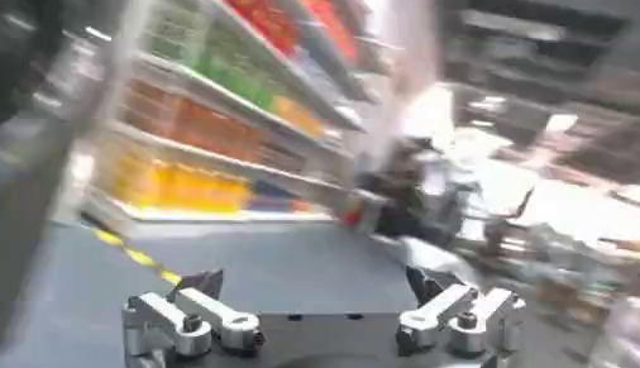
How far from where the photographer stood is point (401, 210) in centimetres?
525.6

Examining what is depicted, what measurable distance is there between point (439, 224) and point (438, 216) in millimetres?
92

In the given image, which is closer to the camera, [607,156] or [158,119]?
[158,119]

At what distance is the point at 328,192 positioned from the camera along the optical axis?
478.9cm

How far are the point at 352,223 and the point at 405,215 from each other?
73.7 cm

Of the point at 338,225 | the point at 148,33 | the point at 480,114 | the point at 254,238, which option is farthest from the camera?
the point at 480,114

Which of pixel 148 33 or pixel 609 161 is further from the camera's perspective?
pixel 609 161

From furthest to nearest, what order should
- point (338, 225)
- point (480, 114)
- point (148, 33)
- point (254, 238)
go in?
point (480, 114)
point (338, 225)
point (254, 238)
point (148, 33)

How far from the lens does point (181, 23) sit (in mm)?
1937

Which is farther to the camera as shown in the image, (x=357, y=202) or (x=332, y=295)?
(x=357, y=202)

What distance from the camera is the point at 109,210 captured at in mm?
1995

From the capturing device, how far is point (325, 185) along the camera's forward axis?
456.0cm

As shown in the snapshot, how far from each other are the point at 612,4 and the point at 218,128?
4.495 m

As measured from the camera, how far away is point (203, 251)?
212.0 cm

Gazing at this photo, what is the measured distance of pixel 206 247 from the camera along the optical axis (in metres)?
2.229

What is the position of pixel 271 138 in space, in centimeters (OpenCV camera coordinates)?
(-38.4, -35.5, 320.0)

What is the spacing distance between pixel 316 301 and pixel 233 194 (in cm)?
109.3

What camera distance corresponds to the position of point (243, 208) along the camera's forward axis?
121.18 inches

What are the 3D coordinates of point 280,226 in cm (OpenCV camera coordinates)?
(-35.6, 37.6, 363.8)

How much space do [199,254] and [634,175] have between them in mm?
6878

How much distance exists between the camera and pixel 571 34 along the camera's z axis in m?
5.228

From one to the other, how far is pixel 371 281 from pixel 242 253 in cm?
109.3

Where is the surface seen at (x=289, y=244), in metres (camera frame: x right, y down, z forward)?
(-0.241, 0.460, 3.151)
